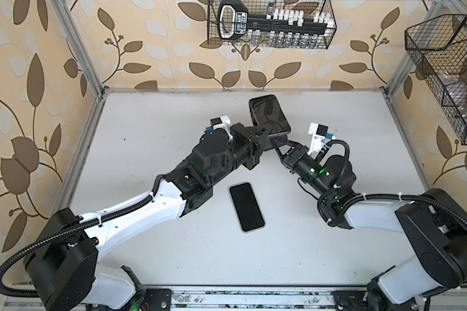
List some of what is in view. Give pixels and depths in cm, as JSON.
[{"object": "phone in white case", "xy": [247, 209], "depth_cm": 90.1}, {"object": "black tool in basket", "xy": [234, 22], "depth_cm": 85.3}]
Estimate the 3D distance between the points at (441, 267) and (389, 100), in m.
0.901
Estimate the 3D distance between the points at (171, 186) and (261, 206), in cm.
41.8
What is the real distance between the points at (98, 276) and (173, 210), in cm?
16.8
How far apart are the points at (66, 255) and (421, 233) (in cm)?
54.3
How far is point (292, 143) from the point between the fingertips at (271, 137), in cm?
6.3
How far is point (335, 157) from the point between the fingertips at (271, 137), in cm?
19.1
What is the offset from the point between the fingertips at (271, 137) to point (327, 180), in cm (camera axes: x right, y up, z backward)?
10.3, -9.0, 14.5
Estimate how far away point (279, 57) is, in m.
1.144
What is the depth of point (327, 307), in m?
0.762
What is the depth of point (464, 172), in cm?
88.2
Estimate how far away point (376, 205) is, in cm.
57.9
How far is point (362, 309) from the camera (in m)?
0.743
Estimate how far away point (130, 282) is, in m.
0.646
